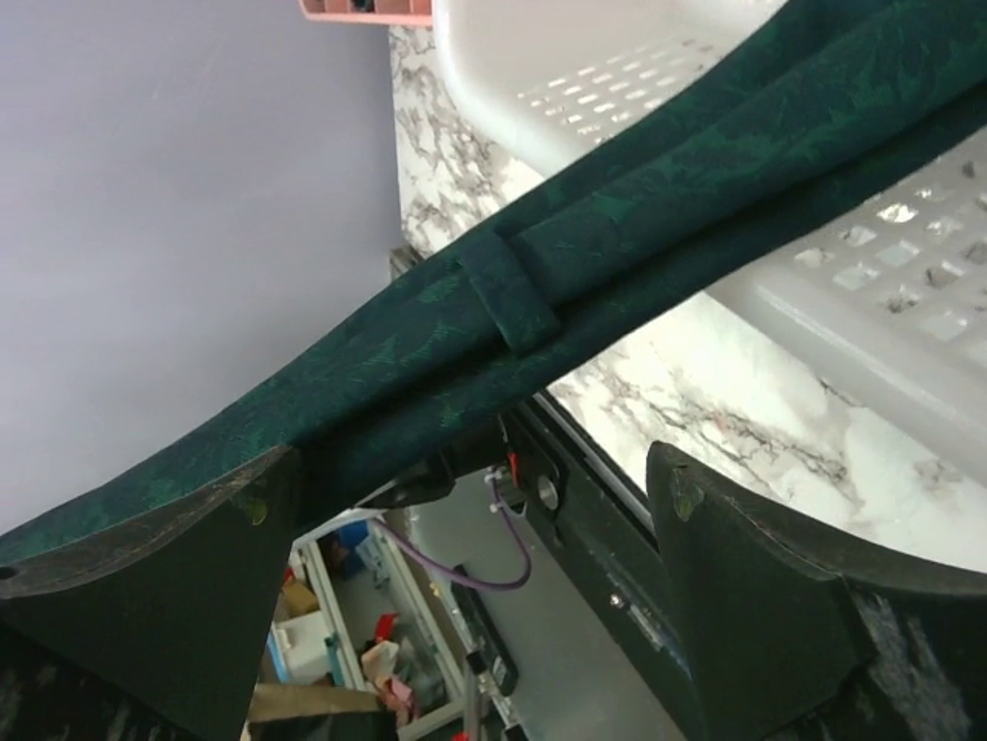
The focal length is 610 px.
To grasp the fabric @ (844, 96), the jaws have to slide right.
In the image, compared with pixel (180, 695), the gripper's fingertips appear higher.
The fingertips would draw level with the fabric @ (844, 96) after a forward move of 4 cm.
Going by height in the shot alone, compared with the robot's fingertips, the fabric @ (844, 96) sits higher.
